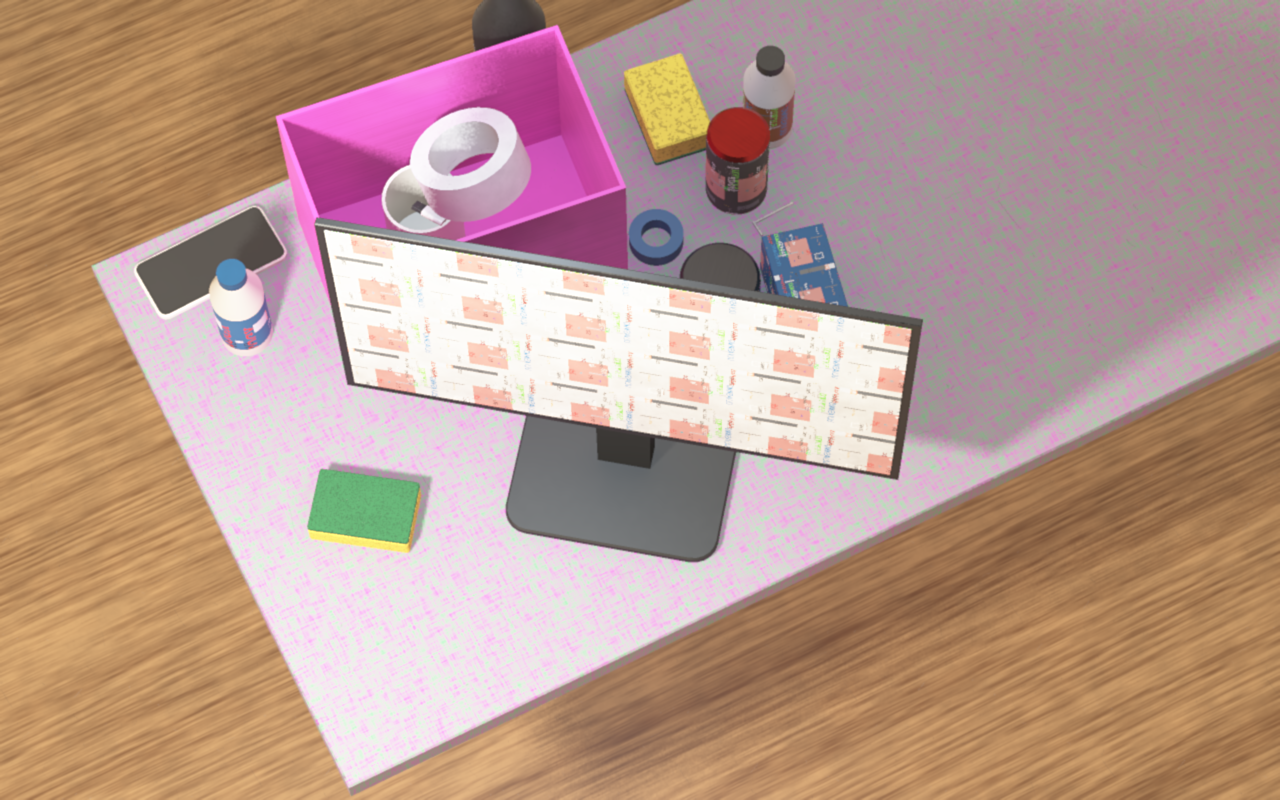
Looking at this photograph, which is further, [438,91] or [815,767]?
[815,767]

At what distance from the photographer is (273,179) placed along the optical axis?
4511 mm

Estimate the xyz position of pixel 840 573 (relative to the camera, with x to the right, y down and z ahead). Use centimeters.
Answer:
(25.4, 22.0, 426.5)

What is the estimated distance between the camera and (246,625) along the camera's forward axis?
4243 millimetres

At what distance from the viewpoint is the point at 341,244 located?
10.114 feet

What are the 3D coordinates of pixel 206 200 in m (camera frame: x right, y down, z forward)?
(-0.579, -0.267, 4.498)

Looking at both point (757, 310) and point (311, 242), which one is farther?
point (311, 242)

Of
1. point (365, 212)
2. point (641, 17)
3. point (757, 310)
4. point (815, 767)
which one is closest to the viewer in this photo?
point (757, 310)

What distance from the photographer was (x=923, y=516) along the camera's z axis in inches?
135.39

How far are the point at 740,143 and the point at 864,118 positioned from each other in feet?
0.68

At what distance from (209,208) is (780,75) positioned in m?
1.23

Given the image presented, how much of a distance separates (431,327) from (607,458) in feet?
1.02

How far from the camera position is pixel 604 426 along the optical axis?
334.1cm

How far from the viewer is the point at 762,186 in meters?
3.54

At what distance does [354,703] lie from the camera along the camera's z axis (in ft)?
10.98

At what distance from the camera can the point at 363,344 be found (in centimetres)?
327.3

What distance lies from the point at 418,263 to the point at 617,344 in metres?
0.21

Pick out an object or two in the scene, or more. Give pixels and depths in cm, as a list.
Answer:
- USB stick (427, 213): 345.0 cm
